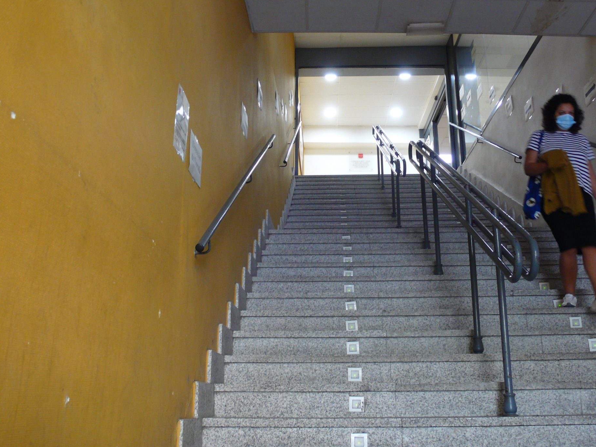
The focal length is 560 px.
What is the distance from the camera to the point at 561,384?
236 centimetres

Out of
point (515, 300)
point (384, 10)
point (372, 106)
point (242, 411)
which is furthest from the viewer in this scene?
point (372, 106)

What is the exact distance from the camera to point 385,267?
386cm

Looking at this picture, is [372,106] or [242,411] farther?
[372,106]

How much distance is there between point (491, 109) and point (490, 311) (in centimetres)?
415

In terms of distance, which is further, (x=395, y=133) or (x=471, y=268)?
(x=395, y=133)

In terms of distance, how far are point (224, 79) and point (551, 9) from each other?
2494 millimetres

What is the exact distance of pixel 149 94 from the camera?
193 cm

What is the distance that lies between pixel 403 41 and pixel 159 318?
843cm

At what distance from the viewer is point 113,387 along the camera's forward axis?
5.00 ft

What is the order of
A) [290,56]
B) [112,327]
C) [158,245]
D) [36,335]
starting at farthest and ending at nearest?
[290,56] > [158,245] > [112,327] > [36,335]

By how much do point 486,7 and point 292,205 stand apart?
131 inches

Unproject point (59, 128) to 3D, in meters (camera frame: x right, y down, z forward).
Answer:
(-0.55, -0.22, 1.28)

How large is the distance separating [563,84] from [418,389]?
3406 millimetres

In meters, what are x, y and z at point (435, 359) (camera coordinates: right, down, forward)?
(0.65, 0.64, 2.63)

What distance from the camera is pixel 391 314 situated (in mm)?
3164

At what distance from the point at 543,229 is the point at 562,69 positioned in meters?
1.37

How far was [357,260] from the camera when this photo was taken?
4110 millimetres

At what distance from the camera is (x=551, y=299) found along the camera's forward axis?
131 inches

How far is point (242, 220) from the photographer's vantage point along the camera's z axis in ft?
12.0

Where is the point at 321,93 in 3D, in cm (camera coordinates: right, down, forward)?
(48, -269, 1147)

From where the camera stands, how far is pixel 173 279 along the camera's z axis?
2.11 m

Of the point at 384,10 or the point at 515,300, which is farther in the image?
the point at 384,10
